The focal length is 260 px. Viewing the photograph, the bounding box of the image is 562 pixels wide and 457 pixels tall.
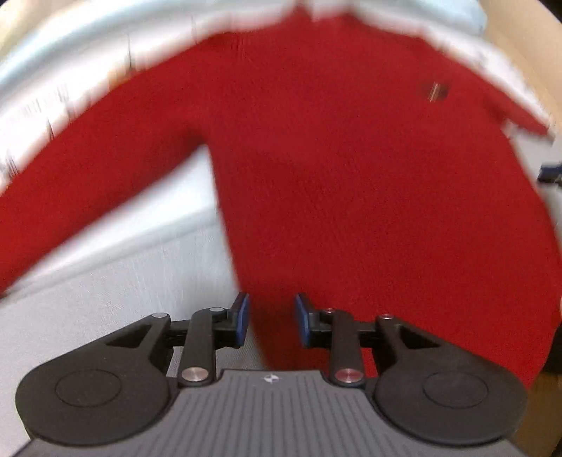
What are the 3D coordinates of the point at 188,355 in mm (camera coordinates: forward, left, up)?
(69, 25, -35)

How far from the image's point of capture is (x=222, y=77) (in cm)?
22.7

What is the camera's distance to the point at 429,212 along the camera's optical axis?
8.10 inches

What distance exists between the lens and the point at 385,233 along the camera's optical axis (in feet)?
0.64

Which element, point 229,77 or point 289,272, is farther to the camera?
point 229,77

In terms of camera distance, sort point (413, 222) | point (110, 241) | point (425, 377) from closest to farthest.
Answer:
point (425, 377)
point (110, 241)
point (413, 222)

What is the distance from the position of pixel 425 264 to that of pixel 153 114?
0.27 m

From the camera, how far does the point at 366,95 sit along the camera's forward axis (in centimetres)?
24.1

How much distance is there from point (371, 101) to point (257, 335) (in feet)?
0.81

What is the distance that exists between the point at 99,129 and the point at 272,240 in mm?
196

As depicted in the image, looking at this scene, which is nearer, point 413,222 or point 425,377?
point 425,377

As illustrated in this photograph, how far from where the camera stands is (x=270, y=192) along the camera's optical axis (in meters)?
0.20

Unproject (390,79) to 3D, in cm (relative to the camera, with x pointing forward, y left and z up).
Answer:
(25.6, -14.1, 19.1)

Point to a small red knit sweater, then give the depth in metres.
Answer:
(351, 169), 0.212 metres

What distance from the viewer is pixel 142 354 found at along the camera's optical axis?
64mm

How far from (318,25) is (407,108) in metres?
0.18

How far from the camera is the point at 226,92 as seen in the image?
221mm

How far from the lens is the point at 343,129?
0.734 feet
